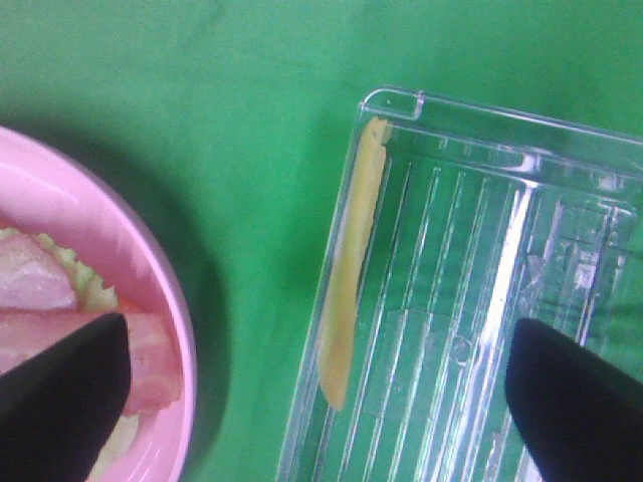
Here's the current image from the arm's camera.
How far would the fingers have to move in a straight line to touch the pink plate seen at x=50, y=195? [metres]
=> 0.155
